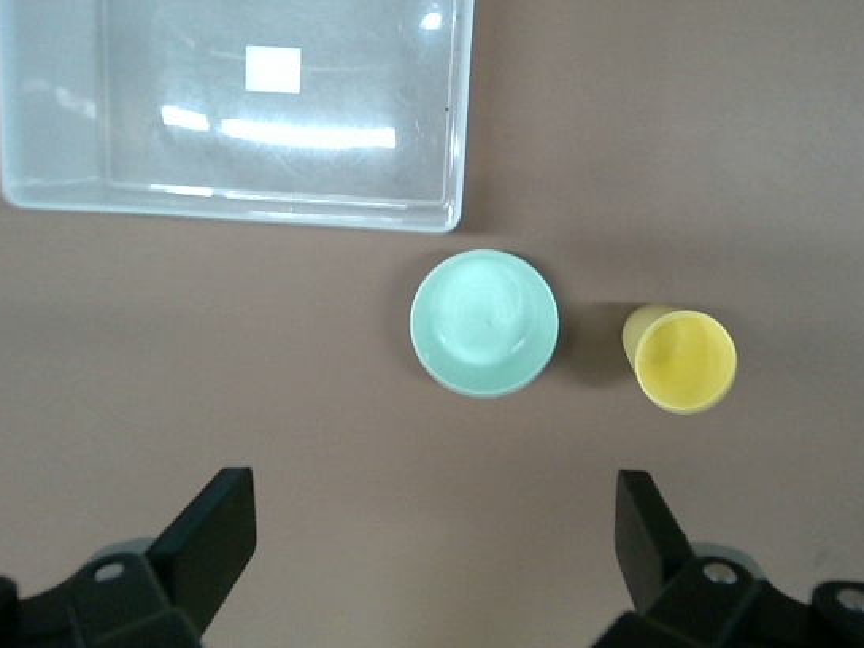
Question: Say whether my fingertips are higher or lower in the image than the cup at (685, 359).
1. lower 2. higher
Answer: 1. lower

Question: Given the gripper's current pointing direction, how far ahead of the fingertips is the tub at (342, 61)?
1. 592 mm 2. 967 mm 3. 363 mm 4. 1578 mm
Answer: 3. 363 mm

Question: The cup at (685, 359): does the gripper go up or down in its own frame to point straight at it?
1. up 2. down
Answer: 2. down

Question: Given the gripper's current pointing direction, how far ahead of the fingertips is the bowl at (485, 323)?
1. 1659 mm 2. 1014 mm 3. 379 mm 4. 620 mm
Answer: 3. 379 mm

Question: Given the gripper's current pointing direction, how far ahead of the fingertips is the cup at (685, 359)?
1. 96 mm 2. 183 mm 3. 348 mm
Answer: 3. 348 mm

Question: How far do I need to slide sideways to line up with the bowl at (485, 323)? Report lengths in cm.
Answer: Right 2.0 cm

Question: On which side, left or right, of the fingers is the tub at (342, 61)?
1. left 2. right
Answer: 1. left

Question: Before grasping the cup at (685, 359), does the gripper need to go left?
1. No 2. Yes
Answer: 1. No

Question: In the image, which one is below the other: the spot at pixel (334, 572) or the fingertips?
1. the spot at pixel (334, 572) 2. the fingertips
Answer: 1. the spot at pixel (334, 572)

